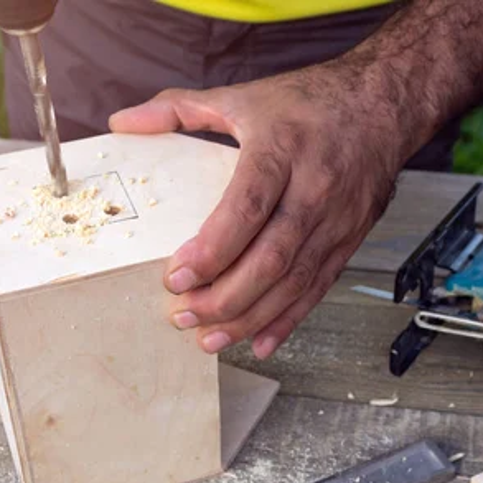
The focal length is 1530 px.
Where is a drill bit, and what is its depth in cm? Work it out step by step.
Pixel: (43, 107)
Endpoints: (27, 32), (63, 195)
Size in the image = sqrt((63 - 27)^2 + (195 - 32)^2) = 167 px
True size: about 8.8 cm
Distance = focal length * true size / size in the image = 1530 * 8.8 / 167 = 80.6 cm
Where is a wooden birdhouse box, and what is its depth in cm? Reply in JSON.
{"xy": [101, 318], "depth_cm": 79.1}
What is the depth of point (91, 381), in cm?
81.3
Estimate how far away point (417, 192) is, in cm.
108.7
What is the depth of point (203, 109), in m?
0.88
